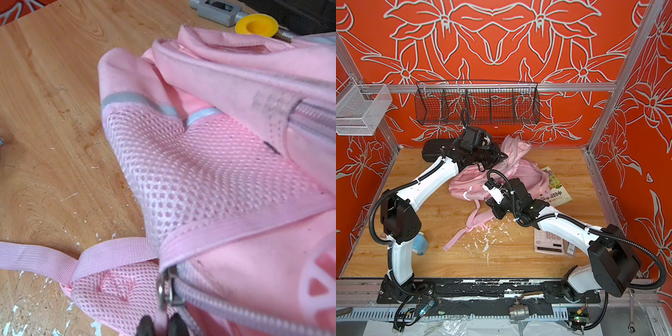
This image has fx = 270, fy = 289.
The surface at (x=271, y=2) is at a depth of 16.1 inches.
As the crow flies, the surface at (x=0, y=109) to the surface at (x=271, y=2) is 16.8 inches.
Between the surface at (x=81, y=254) and the surface at (x=28, y=106), the more distant from the lens is the surface at (x=28, y=106).
